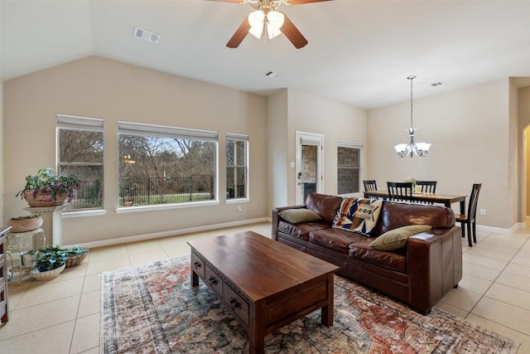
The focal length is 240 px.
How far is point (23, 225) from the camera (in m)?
2.670
